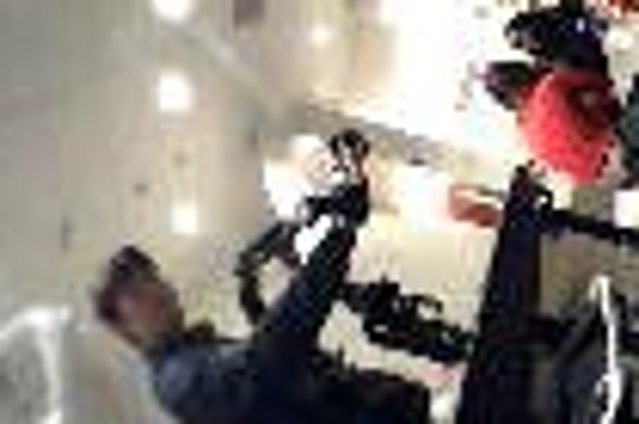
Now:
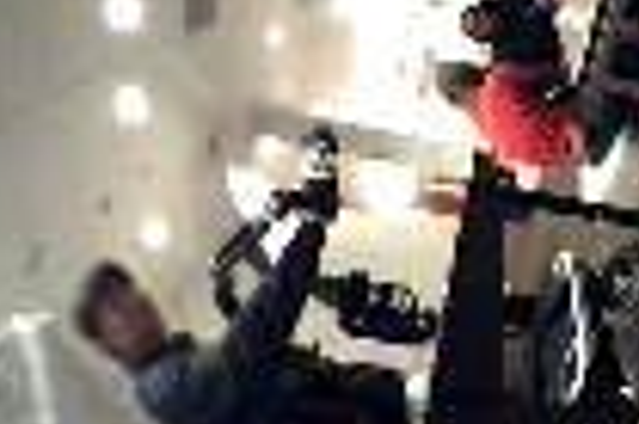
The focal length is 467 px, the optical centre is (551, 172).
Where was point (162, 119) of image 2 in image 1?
[203, 109]
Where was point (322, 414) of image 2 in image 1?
[339, 419]
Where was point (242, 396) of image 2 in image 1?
[259, 394]
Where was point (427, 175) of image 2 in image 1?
[463, 183]
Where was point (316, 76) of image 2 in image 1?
[360, 78]
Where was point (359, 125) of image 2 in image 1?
[400, 131]
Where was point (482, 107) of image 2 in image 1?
[523, 122]
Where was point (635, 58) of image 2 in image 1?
out of view
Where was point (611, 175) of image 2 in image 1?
out of view
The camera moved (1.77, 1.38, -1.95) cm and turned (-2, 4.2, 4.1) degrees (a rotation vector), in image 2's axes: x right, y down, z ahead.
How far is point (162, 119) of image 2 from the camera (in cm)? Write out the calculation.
In image 1: (203, 109)
Lens distortion: too large to triangulate
Depth by eye ≈ 371.9 cm
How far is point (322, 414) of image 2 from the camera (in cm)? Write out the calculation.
In image 1: (339, 419)
Lens distortion: too large to triangulate
Depth by eye ≈ 85.6 cm
